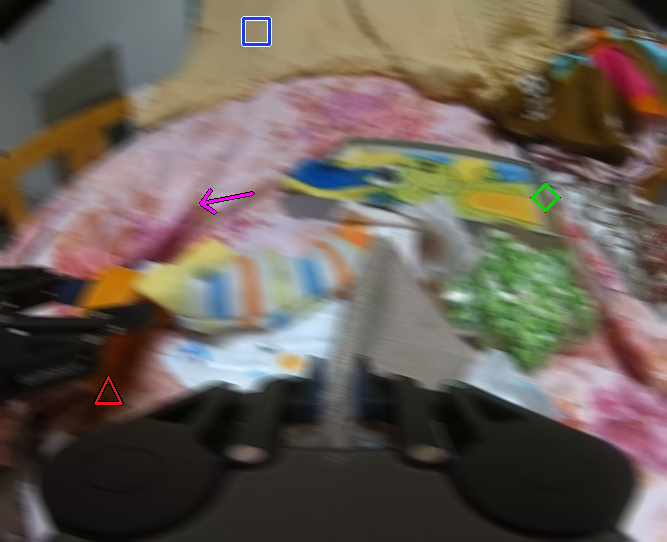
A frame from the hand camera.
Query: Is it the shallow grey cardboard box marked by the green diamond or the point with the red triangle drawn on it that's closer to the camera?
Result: The point with the red triangle drawn on it is closer.
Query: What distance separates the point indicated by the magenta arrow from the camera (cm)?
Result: It's 36.2 centimeters away.
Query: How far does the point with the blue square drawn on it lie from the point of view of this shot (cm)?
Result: Maybe 67.1 centimeters.
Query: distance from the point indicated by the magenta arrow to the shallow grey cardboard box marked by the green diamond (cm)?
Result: It's about 47.3 centimeters.
